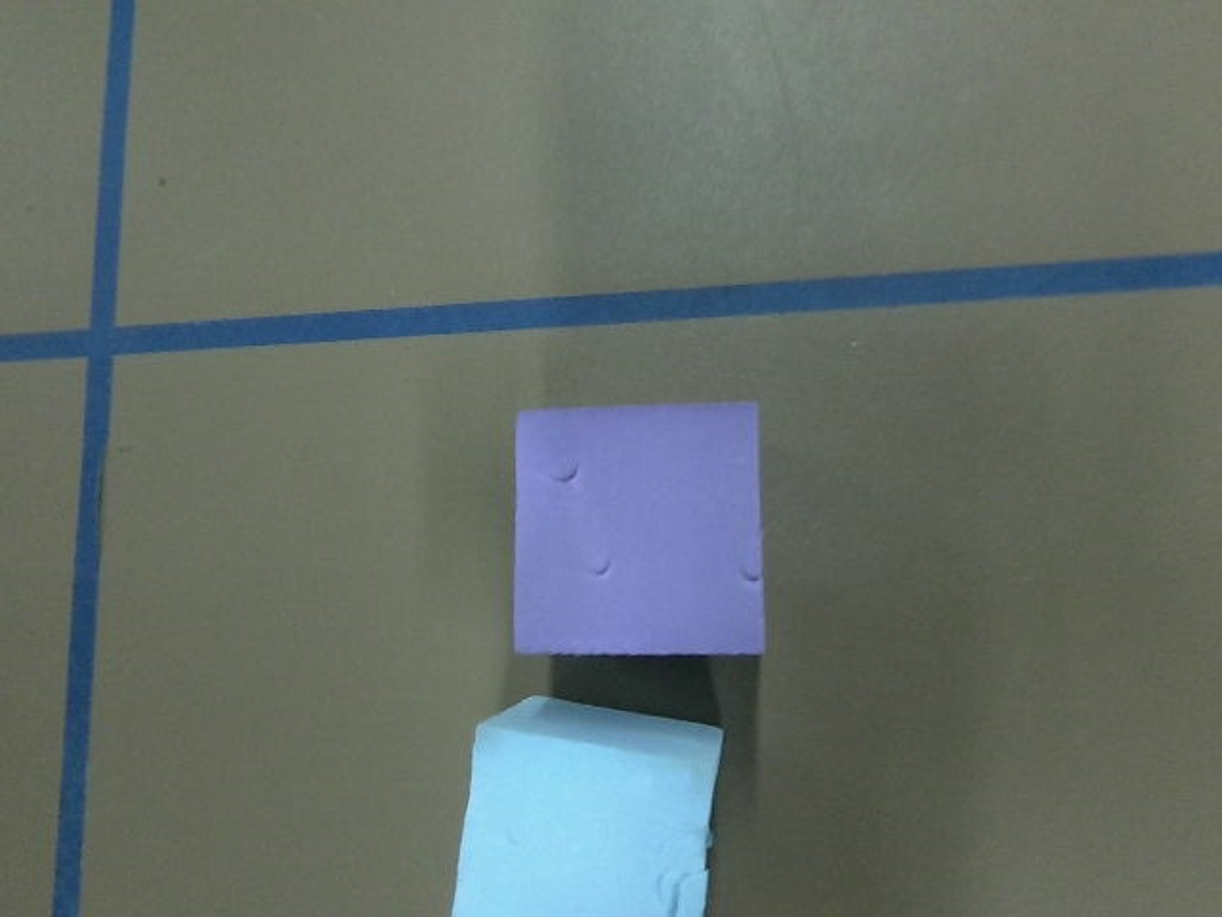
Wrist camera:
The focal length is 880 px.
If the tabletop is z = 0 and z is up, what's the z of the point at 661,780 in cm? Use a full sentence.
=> Measured up from the tabletop, the point at 661,780 is at 6.2 cm.
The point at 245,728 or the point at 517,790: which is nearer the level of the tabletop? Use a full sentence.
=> The one that's lower is the point at 245,728.
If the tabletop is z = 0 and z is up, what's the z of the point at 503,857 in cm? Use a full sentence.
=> Relative to the tabletop, the height of the point at 503,857 is 6.5 cm.
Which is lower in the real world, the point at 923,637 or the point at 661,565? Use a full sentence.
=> Of the point at 923,637 and the point at 661,565, the point at 923,637 is lower.
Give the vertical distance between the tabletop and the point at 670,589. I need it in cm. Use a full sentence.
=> The point at 670,589 is 6.0 cm above the tabletop.
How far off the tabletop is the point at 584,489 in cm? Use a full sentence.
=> The point at 584,489 is 5.9 cm above the tabletop.
